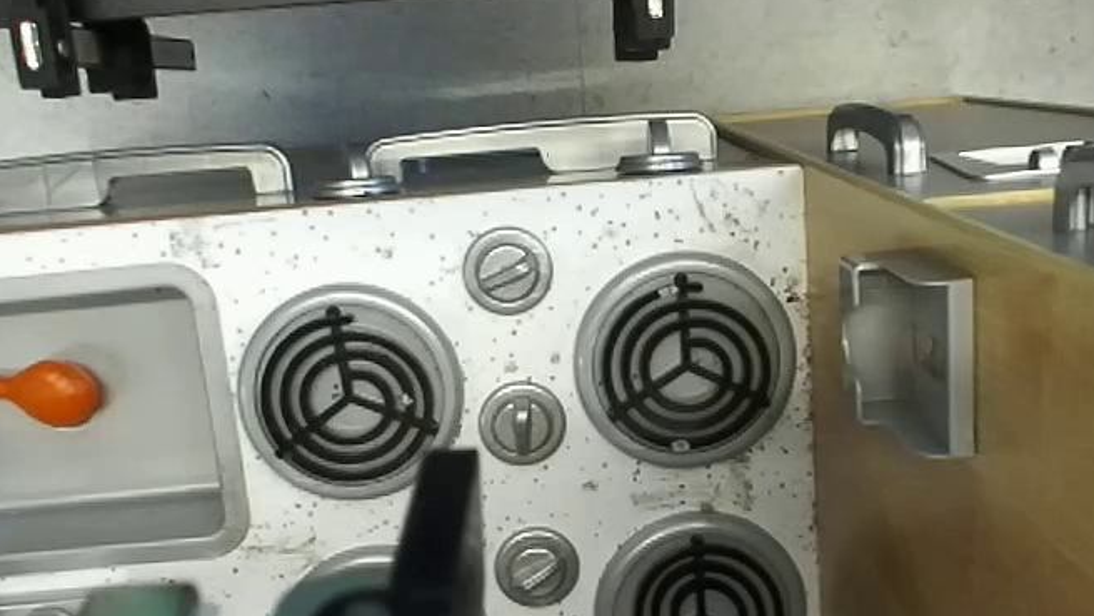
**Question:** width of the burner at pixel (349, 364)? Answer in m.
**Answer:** 0.13 metres.

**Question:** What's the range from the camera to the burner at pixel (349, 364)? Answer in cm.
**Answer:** 72 centimetres.

